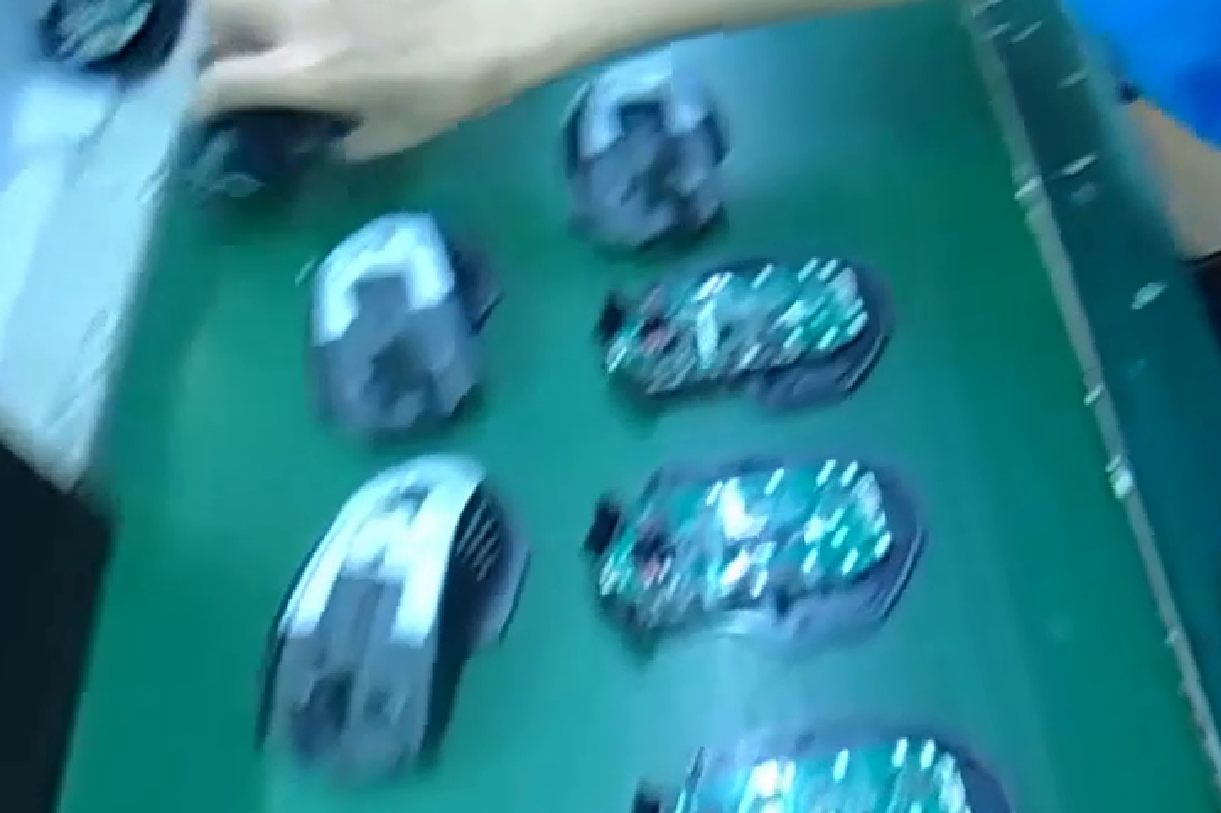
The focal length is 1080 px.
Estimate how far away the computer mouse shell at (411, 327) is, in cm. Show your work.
Opposite edges: (400, 212), (400, 440)
Real size ≈ 9.2 cm
Size in pixels = 440 - 212 = 228 px
Depth = focal length × real size / size in pixels = 1080 × 9.2 / 228 = 43.6 cm
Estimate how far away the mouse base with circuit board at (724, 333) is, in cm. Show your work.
Opposite edges: (596, 337), (888, 326)
Real size ≈ 11.9 cm
Size in pixels = √((888 - 596)² + (337 - 326)²) = 292 px
Depth = focal length × real size / size in pixels = 1080 × 11.9 / 292 = 44.0 cm
